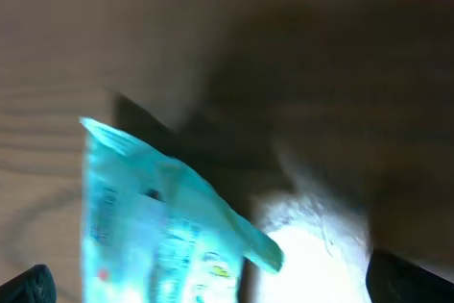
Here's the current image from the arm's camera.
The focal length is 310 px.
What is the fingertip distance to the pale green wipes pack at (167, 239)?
0.7 in
